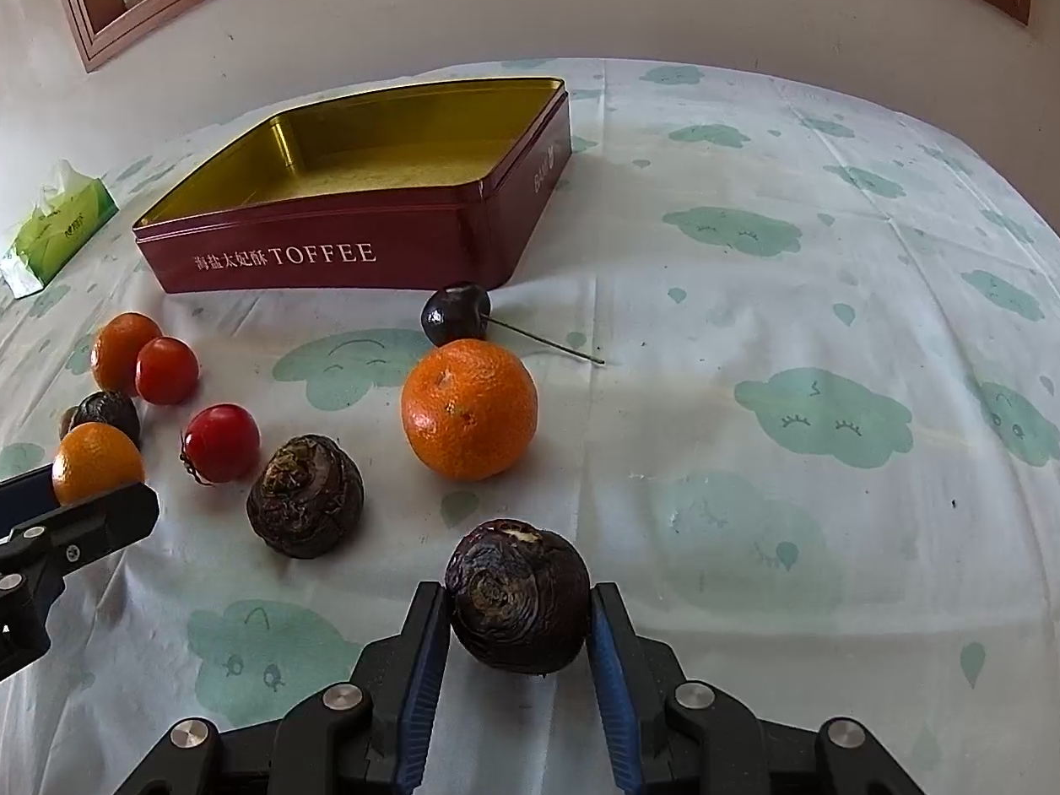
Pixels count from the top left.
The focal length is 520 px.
Query: Which object lies further away from the lens, the dark glossy fruit at [516, 580] or the small red tomato-like fruit at [221, 443]?
Result: The small red tomato-like fruit
Query: Any idea how wide the dark glossy fruit at [516, 580] is? No need to be exact.
Result: Roughly 3cm
